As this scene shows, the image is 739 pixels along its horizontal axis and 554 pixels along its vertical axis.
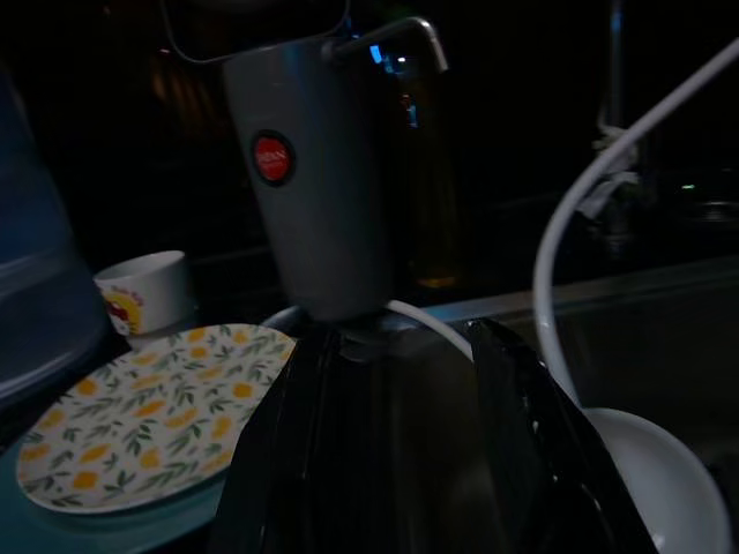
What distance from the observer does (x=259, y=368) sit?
0.339 m

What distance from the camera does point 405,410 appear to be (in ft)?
1.183

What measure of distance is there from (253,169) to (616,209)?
1.109 feet

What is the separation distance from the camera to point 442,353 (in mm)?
416

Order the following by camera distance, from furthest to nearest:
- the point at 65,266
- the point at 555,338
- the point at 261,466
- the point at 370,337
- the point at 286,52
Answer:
the point at 65,266 > the point at 370,337 > the point at 286,52 > the point at 555,338 > the point at 261,466

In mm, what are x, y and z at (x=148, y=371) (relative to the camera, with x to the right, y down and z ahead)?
(-176, 75, 363)

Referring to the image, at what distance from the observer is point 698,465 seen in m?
0.358

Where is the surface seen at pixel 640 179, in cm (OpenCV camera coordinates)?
(23.4, -8.4, 40.6)

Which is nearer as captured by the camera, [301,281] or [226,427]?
[226,427]

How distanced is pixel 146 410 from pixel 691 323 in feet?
1.532

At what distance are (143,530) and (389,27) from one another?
1.020 feet

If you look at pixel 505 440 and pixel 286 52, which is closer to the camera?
pixel 505 440

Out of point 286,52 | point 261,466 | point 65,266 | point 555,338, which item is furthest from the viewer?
point 65,266

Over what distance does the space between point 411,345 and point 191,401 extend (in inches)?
7.37

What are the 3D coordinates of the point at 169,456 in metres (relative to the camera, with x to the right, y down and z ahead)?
(-0.120, 0.107, 0.273)

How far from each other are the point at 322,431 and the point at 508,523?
3.5 centimetres

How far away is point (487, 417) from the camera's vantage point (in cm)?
9.4

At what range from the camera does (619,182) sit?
42.1 centimetres

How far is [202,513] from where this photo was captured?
0.744 ft

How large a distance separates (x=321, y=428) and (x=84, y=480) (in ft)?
0.867

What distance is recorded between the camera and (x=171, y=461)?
0.881 feet

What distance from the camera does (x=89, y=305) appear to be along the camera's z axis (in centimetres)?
46.3

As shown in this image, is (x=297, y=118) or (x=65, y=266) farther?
(x=65, y=266)
